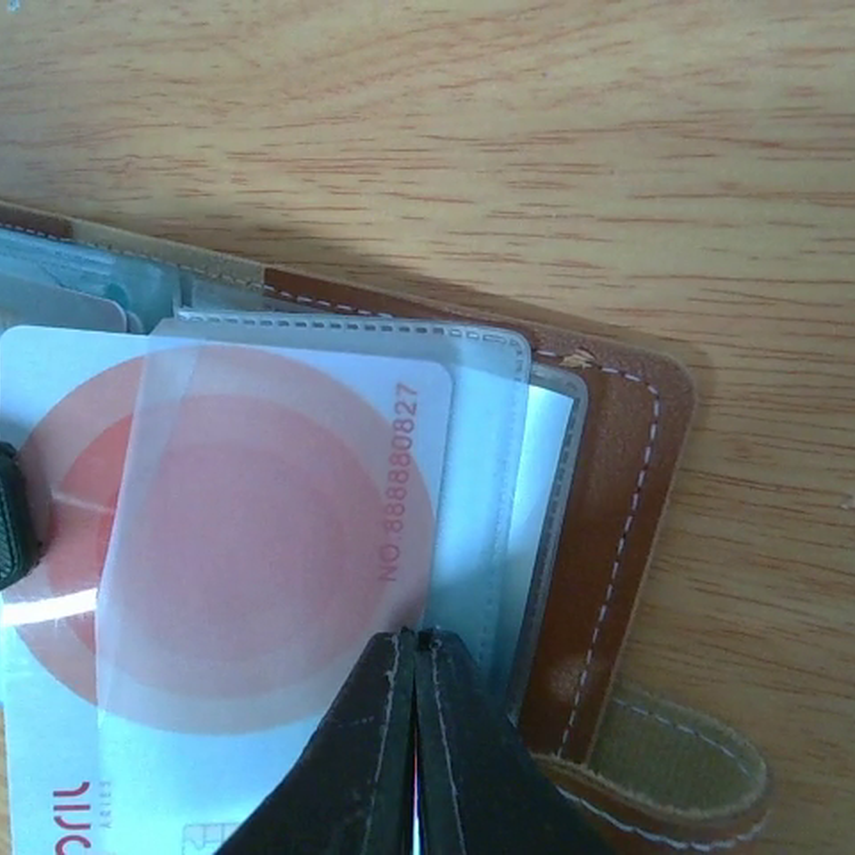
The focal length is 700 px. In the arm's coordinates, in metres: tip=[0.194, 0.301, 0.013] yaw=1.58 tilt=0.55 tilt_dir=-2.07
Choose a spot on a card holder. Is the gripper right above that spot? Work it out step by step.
Card holder: pixel (640, 392)
Spot straight below the gripper: (438, 649)
Error right in the image ≈ 0.026 m
Error up in the image ≈ 0.040 m
Image right, in the arm's axes = (cos(yaw), sin(yaw)) = (cos(1.58), sin(1.58)) = (-0.009, 1.000)
Image up, in the arm's axes = (-sin(yaw), cos(yaw)) = (-1.000, -0.009)
Move = error right × image right + error up × image up = 0.026 × (-0.009, 1.000) + 0.040 × (-1.000, -0.009) = (-0.040, 0.026) m
Target = tip + move = (0.194, 0.301) + (-0.040, 0.026) = (0.154, 0.327) m
Length of the move = √((-0.040)² + 0.026²) = 0.048 m
Lined up (within 0.02 m)? 0.048 ≥ 0.02, so no
